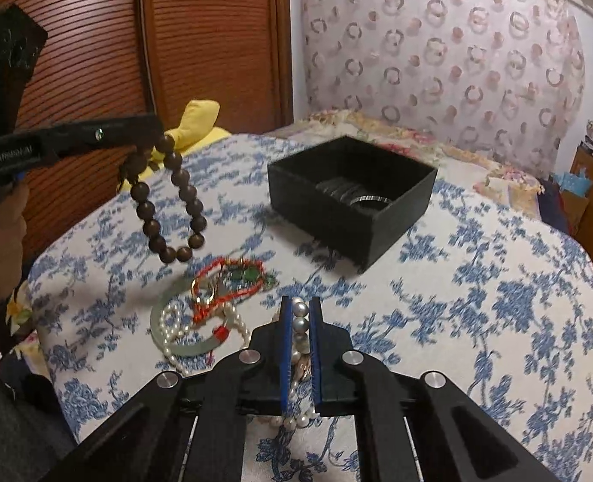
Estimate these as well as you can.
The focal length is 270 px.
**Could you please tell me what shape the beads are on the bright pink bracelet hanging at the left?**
They're round, but the bracelet is dark brown.

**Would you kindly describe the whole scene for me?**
A white surface with a blue floral pattern holds a black open-topped box with some rings or bangles inside, and a small pile of jewellery that includes pearl-like strands, a pale green bangle and red cords. A dark gripper reaches in from the bottom, and another at the left holds a brown beaded bracelet. Brown slatted doors, a yellow item and a patterned curtain are visible in the background.

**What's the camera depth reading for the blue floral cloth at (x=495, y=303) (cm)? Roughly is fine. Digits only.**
18

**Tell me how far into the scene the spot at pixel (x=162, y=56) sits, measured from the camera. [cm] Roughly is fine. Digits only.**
67

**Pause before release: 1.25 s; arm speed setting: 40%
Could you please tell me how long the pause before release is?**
The pause before release is 1.25 s.

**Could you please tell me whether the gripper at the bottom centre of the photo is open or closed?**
Nearly closed, with a narrow gap.

